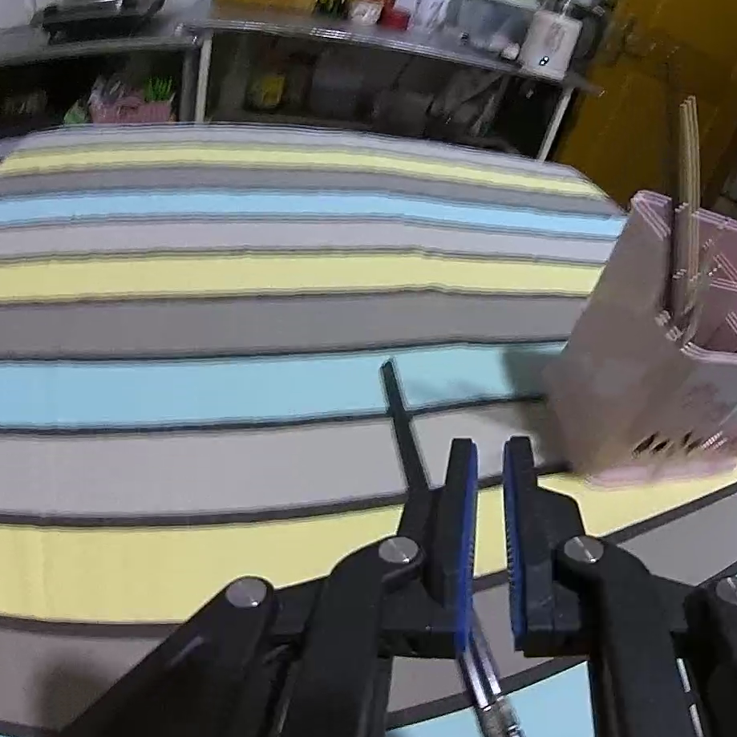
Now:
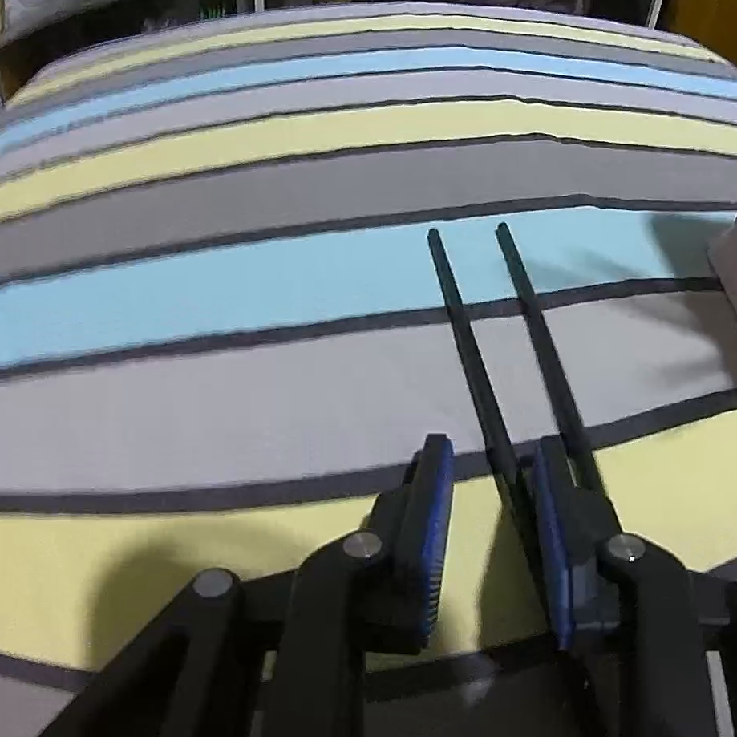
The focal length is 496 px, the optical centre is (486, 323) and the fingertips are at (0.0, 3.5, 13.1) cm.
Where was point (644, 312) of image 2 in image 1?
[488, 417]
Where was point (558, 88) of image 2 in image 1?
[450, 236]
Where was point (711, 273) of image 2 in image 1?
[541, 390]
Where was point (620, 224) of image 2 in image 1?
[481, 357]
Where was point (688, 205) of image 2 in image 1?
[535, 340]
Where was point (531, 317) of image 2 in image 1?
[399, 424]
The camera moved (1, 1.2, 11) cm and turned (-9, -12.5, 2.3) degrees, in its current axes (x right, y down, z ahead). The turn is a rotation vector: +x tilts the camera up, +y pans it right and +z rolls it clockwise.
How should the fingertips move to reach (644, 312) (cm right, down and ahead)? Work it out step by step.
In image 1: (488, 417)
Lens distortion: too large to triangulate
Estimated depth: about 16.7 cm
Right of the camera: about 5.5 cm
Down from the camera: about -0.4 cm
From the fingertips = (right, down, depth) - fingertips = (5.5, -0.4, 16.7) - (0.0, 3.5, 13.1) = (5.5, -3.9, 3.6) cm
Would closing now pinch that exact spot? no
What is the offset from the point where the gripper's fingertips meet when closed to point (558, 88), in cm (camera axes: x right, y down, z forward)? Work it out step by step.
In image 1: (450, 236)
Lens distortion: too large to triangulate
Estimated depth: about 28.9 cm
Right of the camera: about 4.6 cm
Down from the camera: about -15.0 cm
From the fingertips = (right, down, depth) - fingertips = (4.6, -15.0, 28.9) - (0.0, 3.5, 13.1) = (4.6, -18.5, 15.8) cm
Would closing now pinch that exact spot? no
